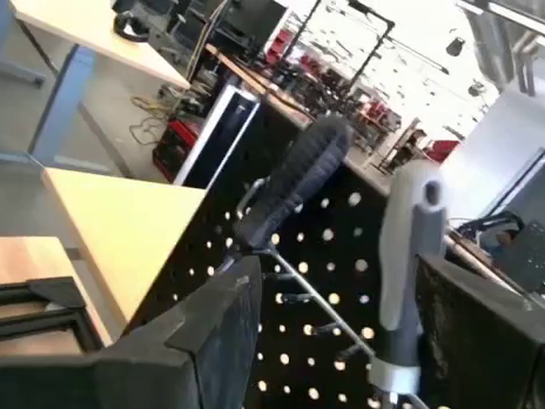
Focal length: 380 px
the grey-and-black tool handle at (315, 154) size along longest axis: 8.4 centimeters
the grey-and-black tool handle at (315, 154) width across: 2.4 centimeters
